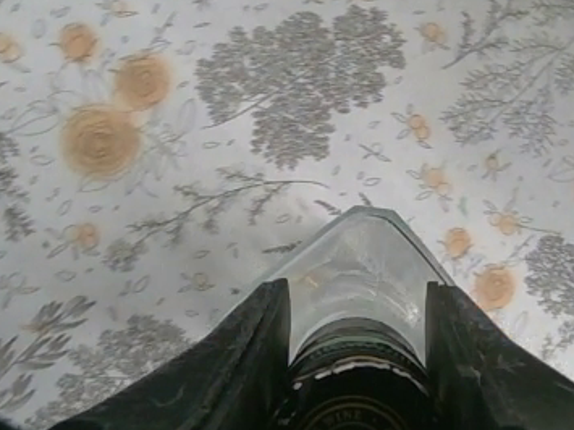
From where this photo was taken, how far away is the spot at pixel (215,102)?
41 cm.
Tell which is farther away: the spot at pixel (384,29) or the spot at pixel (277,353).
The spot at pixel (384,29).
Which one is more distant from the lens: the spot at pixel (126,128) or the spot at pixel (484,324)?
The spot at pixel (126,128).
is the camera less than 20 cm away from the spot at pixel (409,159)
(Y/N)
N.
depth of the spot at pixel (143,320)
40 cm.
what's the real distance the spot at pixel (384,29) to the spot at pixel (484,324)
35 cm.
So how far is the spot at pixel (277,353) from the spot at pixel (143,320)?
29 cm.
